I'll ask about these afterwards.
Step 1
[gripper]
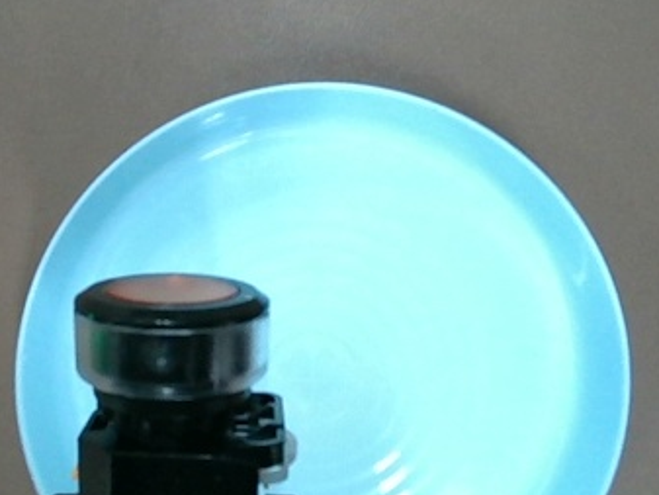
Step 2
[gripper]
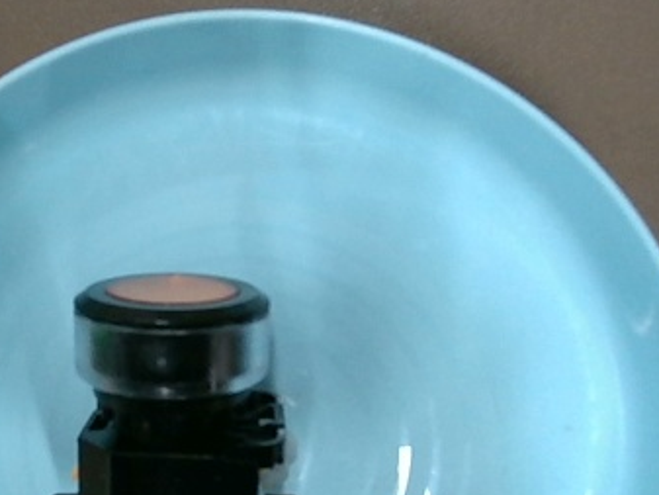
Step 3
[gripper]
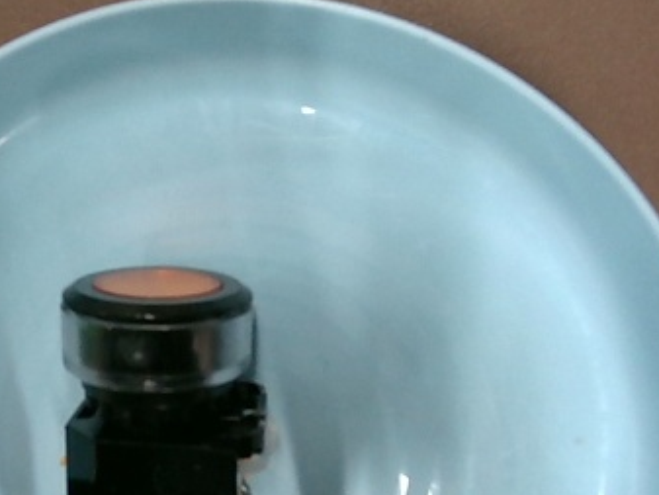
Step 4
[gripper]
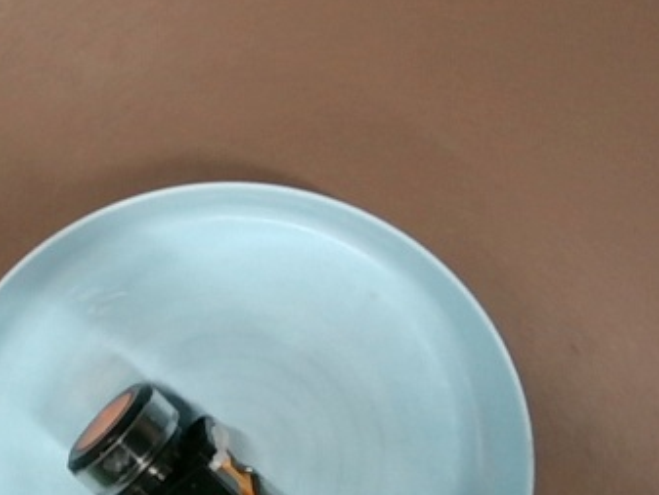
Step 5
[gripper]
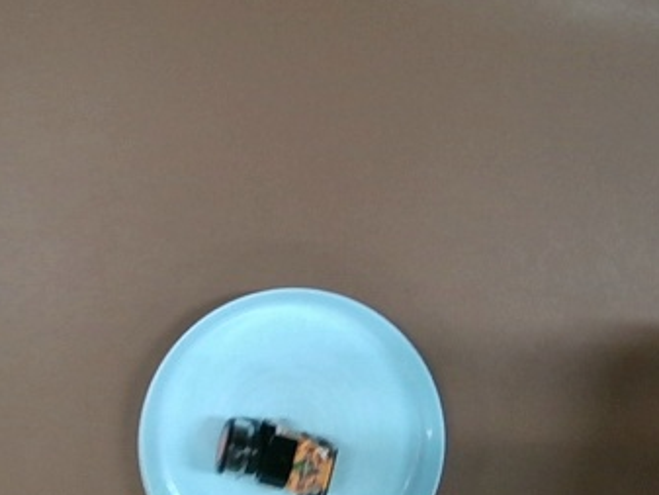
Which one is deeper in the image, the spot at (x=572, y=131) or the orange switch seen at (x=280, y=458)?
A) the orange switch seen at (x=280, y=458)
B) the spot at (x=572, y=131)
B

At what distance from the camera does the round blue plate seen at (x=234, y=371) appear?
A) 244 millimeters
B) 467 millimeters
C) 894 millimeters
B

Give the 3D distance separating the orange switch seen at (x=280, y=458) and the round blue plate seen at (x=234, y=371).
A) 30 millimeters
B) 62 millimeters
B

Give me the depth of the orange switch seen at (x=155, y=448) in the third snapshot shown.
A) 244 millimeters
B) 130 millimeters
B

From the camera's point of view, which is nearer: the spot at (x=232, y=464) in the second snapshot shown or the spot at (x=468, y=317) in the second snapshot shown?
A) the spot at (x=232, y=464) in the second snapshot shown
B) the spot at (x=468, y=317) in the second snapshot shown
A

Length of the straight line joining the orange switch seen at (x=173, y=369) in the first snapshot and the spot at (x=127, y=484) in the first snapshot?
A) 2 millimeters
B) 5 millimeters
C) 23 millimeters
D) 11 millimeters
C

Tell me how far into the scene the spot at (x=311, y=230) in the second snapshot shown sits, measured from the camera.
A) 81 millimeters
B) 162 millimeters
B

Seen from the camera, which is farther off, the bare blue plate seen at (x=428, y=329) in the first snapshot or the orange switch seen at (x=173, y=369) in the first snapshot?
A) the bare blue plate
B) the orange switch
A

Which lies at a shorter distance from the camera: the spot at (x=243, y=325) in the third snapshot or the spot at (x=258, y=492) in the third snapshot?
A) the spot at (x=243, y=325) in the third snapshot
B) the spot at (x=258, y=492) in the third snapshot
A

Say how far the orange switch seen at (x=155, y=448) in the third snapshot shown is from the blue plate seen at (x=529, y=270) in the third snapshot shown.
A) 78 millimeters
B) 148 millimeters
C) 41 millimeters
A

